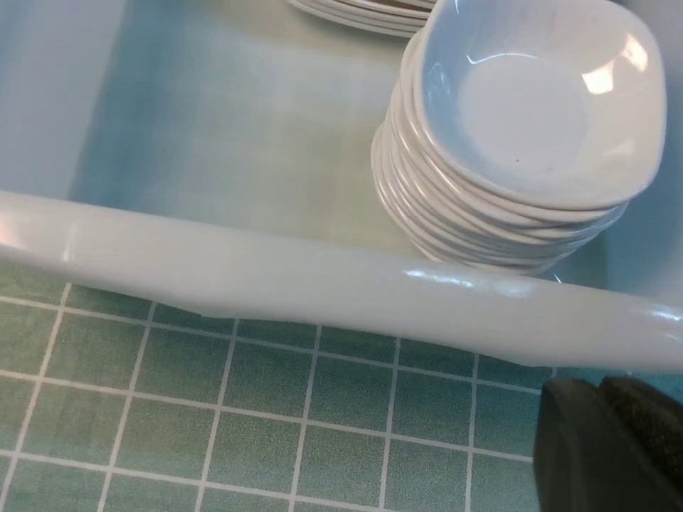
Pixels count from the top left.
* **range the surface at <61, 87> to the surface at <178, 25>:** 0.10 m.
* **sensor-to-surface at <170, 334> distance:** 0.36 m.
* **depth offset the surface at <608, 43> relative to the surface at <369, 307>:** 0.11 m.
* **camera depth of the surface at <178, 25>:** 0.44 m.
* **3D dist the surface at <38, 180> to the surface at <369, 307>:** 0.23 m.
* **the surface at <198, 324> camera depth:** 0.37 m.
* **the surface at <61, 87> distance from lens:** 0.38 m.
